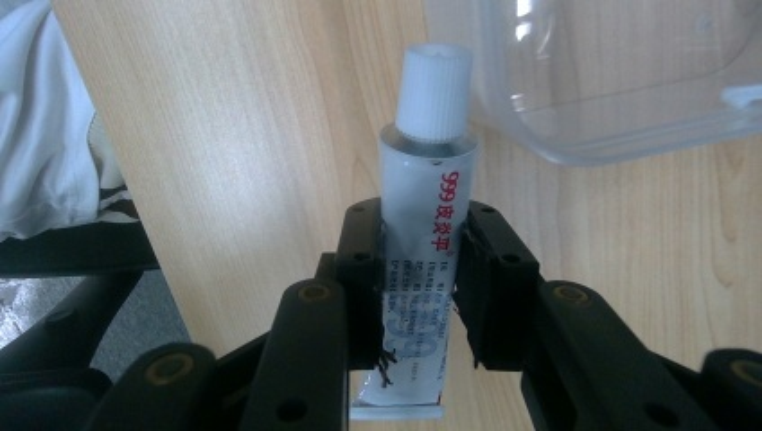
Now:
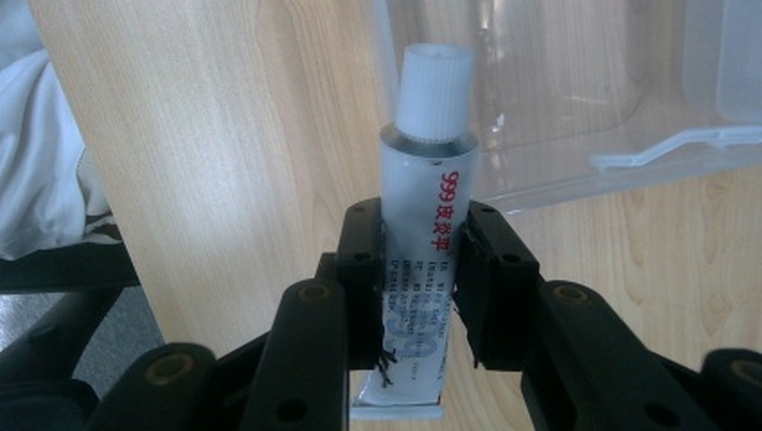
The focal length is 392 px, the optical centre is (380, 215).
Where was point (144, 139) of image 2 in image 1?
[159, 92]
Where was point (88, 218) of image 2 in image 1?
[103, 191]
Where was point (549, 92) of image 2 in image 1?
[635, 31]
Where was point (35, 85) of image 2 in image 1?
[37, 35]
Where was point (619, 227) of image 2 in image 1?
[709, 195]
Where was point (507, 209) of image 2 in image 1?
[579, 174]
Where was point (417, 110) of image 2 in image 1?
moved
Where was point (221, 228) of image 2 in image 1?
[248, 198]
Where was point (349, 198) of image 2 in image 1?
hidden
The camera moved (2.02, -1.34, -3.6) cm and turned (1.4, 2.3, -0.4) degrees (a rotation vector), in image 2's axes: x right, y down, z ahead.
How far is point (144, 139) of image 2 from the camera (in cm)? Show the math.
In image 1: (159, 92)
Lens distortion: small
Without the rotation = (159, 92) rotated by (-1.4, -2.3, 0.4) degrees = (140, 98)
Parallax in y = 98 - 139 = -41 px
Pixels from centre = 98 - 215 = -117 px
Depth = (focal length × move down - pixels from centre × move ahead) / parallax = (392 × (-1.34) - (-117) × (-3.6)) / (-41) = (-525.28 - 421.2) / (-41) = -946.48 / (-41) = 23.1 cm
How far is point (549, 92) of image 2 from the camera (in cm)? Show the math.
In image 1: (635, 31)
Lens distortion: small
Without the rotation = (635, 31) rotated by (-1.4, -2.3, 0.4) degrees = (612, 49)
Parallax in x = 612 - 549 = 63 px
Pixels from centre = 612 - 380 = 232 px
Depth = (focal length × move right - pixels from centre × move ahead) / parallax = (392 × 2.02 - 232 × (-3.6)) / 63 = (791.84 - (-835.2)) / 63 = 1627.04 / 63 = 25.8 cm
